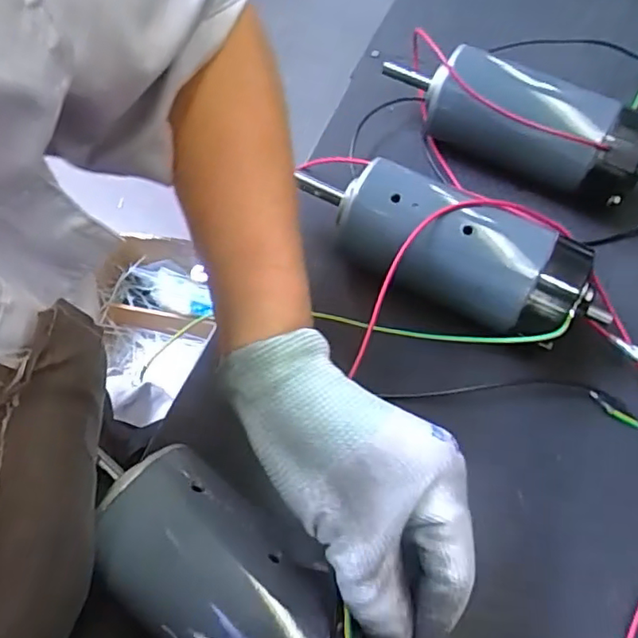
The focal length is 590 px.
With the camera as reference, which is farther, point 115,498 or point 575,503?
point 575,503

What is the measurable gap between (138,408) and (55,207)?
0.293 meters

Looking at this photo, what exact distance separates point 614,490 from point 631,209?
224 mm

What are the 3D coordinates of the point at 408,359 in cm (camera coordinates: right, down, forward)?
(5.9, 2.6, 38.6)

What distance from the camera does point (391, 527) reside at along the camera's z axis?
22.5 cm

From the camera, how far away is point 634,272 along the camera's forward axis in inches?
17.79

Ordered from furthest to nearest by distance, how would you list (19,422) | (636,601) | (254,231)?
(636,601), (254,231), (19,422)

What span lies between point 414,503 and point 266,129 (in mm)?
177

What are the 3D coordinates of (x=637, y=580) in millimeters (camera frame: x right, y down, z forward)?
(180, 148, 333)

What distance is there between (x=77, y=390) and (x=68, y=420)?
1.1cm

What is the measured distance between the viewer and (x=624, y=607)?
1.072ft

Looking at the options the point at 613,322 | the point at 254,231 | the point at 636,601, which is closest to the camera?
the point at 254,231

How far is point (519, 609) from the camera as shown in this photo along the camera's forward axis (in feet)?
1.071

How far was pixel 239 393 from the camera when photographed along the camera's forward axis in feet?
0.799

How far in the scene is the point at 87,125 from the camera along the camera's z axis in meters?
0.279

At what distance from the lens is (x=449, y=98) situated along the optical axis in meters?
0.462

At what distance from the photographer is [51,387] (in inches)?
7.72

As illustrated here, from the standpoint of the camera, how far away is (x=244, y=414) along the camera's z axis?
0.241 meters

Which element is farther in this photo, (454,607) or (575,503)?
(575,503)

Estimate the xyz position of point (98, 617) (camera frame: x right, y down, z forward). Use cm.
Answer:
(-11.4, 15.4, 30.5)

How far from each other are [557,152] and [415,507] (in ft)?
1.067

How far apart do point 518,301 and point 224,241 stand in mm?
199

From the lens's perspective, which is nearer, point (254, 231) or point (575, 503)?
point (254, 231)
